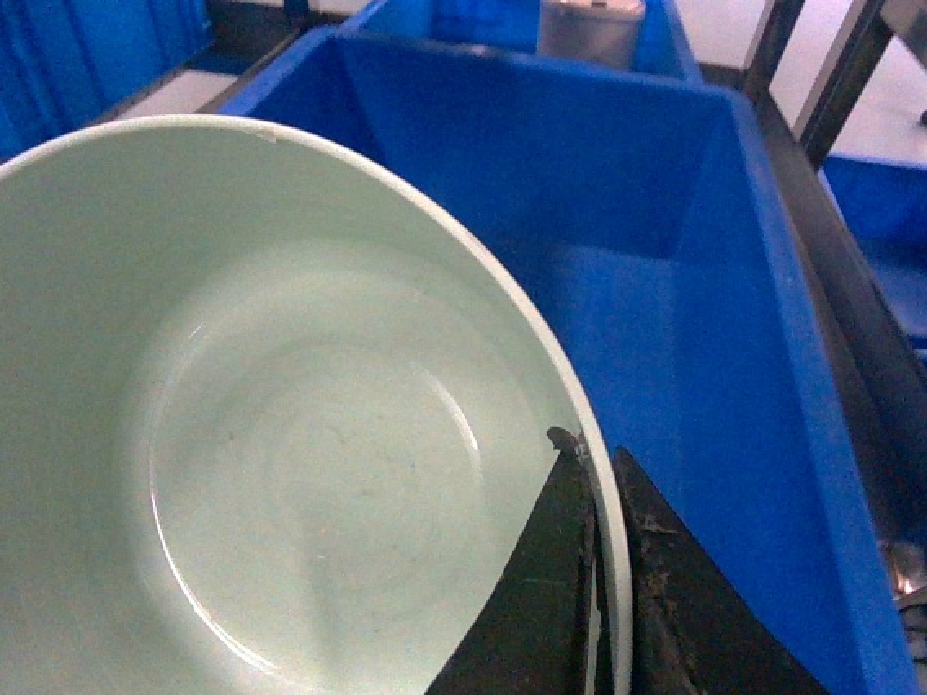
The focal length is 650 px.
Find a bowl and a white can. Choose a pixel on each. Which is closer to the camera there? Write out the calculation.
Bowl: pixel (263, 434), depth ≈ 12.5 cm
White can: pixel (591, 23), depth ≈ 79.3 cm
Compare the depths: 12.5 < 79.3
Answer: bowl
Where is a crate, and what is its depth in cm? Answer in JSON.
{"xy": [686, 255], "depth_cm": 56.2}
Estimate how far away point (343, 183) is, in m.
0.09
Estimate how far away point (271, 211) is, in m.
0.10
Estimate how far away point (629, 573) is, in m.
0.08
